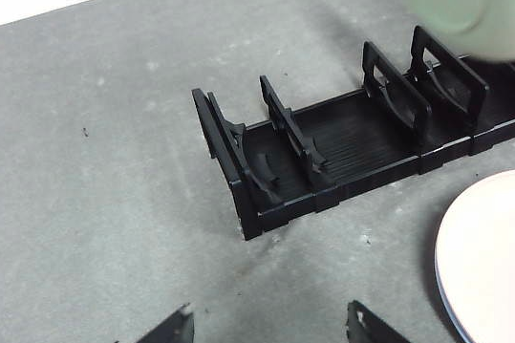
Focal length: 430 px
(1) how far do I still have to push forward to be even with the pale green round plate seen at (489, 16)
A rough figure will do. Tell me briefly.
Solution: Something like 158 millimetres.
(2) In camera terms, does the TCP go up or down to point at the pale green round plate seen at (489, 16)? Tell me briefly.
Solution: It's up.
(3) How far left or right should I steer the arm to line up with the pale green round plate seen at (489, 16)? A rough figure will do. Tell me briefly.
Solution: Close to 119 millimetres right.
